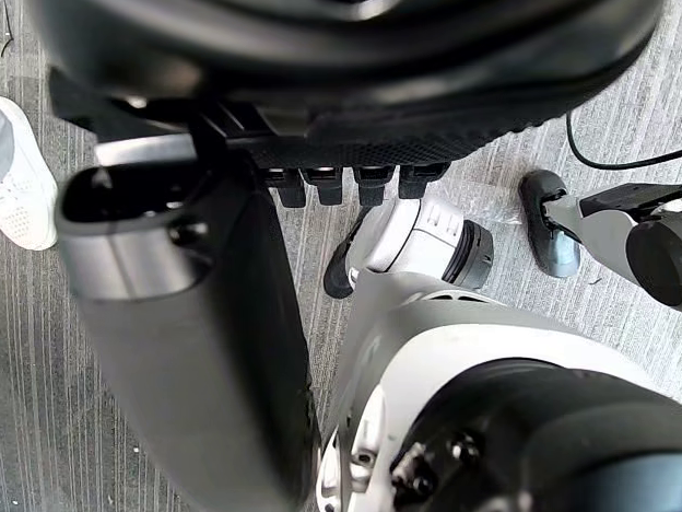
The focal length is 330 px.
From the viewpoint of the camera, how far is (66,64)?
4.5 cm

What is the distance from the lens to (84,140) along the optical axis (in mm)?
651

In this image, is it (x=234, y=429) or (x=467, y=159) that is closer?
(x=234, y=429)

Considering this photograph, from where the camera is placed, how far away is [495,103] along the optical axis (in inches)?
2.04

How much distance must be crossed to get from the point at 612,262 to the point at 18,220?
0.953 metres

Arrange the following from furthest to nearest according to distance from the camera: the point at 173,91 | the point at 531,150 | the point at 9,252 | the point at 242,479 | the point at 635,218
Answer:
the point at 9,252
the point at 531,150
the point at 635,218
the point at 242,479
the point at 173,91

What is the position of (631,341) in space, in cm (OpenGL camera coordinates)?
(57.5, -17.0, -65.7)

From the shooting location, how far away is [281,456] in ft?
0.234

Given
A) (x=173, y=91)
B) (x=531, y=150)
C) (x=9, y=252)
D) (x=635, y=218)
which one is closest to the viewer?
(x=173, y=91)

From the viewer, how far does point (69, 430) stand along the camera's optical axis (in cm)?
77.8

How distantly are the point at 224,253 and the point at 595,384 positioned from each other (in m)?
0.090

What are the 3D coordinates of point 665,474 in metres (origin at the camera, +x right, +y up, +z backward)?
(0.060, -0.040, -0.059)

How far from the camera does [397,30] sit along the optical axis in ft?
0.141

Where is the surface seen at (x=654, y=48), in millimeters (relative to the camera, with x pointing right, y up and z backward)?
(532, 352, -562)

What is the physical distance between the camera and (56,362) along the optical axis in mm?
747

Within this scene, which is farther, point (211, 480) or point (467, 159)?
point (467, 159)

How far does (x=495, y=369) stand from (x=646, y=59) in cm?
76.1

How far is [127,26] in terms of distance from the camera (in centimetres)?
4.0

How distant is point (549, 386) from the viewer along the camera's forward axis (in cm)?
8.2

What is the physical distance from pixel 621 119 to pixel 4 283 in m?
1.244

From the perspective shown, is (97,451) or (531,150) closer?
(531,150)

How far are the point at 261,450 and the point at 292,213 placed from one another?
1.959 ft

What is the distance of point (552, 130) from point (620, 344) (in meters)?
0.439
